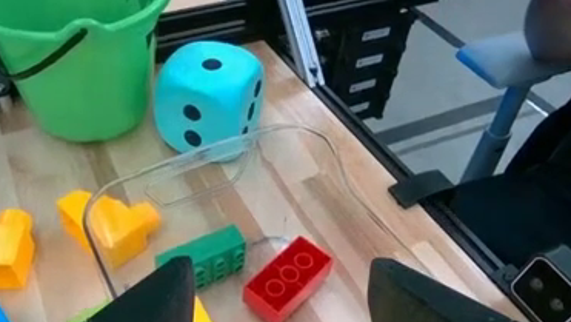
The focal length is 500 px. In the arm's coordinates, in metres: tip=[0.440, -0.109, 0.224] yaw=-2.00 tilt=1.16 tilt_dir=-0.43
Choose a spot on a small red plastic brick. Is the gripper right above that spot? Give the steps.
Small red plastic brick: pixel (287, 281)
Where the gripper would land: below the picture
Error right in the picture ≈ 0.020 m
Error up in the picture ≈ 0.147 m
Picture right, in the arm's axes = (cos(yaw), sin(yaw)) = (cos(-2.00), sin(-2.00)) = (-0.416, -0.909)
Picture up, in the arm's axes = (-sin(yaw), cos(yaw)) = (0.909, -0.416)
Move = error right · picture right + error up · picture up = 0.020 · (-0.416, -0.909) + 0.147 · (0.909, -0.416) = (0.125, -0.079) m
Goal = tip + move = (0.440, -0.109) + (0.125, -0.079) = (0.565, -0.188) m
Distance to move = √(0.125² + (-0.079)²) = 0.148 m
Lined up (within 0.02 m)? 0.148 ≥ 0.02, so no
